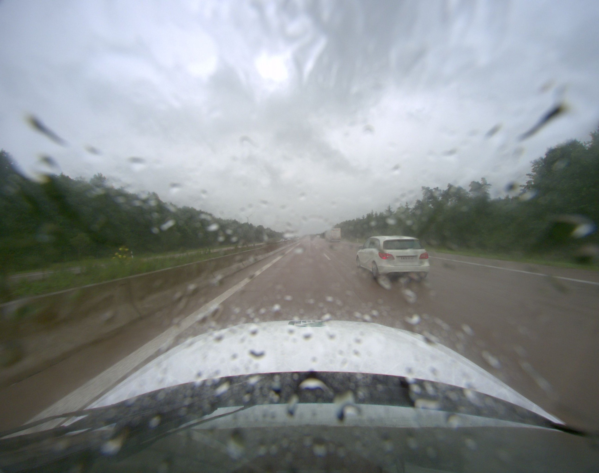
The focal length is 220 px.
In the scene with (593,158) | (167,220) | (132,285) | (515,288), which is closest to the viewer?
(132,285)

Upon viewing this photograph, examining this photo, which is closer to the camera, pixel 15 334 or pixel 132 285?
pixel 15 334

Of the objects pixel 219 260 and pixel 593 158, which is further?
pixel 593 158

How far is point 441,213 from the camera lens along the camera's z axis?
48.6 metres

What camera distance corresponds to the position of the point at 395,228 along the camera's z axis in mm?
6342

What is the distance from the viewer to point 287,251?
80.1ft

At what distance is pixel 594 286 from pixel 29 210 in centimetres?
5894

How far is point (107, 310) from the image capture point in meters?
3.75

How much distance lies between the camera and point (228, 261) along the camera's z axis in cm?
936

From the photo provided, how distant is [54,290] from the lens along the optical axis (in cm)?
364

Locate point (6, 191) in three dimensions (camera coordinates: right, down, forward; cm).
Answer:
(-4425, -648, 3341)

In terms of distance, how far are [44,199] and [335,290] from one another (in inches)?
2190

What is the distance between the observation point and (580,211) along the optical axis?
68.1 feet

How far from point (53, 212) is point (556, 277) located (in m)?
60.5

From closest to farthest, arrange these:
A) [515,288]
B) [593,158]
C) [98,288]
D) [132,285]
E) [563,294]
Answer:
[98,288] → [132,285] → [563,294] → [515,288] → [593,158]

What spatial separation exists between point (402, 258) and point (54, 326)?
6.90 metres

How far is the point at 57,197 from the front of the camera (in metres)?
41.4

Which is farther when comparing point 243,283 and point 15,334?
point 243,283

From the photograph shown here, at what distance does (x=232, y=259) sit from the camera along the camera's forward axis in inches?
395

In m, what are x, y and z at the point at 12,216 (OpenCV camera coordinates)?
(-41.68, -2.56, 32.04)

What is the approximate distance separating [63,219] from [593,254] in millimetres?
73211

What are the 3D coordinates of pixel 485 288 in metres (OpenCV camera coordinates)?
(4.97, 1.44, 6.12)

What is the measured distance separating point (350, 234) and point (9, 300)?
58680mm
